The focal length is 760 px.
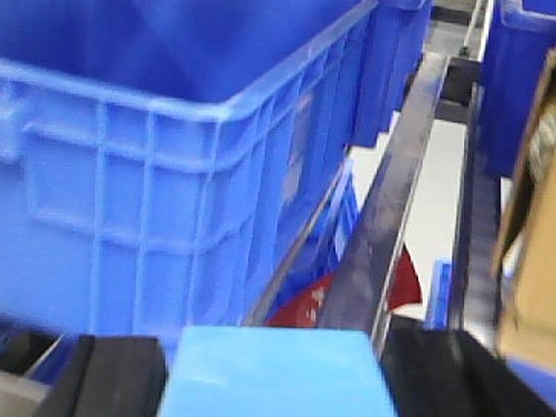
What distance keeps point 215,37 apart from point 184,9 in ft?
0.14

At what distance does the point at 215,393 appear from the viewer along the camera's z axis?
0.10m

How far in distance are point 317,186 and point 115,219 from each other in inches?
11.57

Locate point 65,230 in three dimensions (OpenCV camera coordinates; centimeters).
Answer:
(-11.6, 1.2, 41.1)

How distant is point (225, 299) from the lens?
0.45m

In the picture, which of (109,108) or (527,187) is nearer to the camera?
(109,108)

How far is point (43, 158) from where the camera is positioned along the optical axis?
38.8cm

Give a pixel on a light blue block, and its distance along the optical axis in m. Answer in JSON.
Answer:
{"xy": [278, 400], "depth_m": 0.098}

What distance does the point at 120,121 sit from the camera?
1.197 feet

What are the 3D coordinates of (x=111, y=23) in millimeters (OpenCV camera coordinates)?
(-175, -194, 788)

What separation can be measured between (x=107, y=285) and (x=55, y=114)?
10.3cm

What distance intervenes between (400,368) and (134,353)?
3.8 centimetres

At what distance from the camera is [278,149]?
0.47 meters

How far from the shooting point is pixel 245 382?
102 millimetres

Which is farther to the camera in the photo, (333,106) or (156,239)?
(333,106)

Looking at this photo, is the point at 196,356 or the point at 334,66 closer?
the point at 196,356

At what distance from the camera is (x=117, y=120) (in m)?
0.36

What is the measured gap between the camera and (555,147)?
432 mm
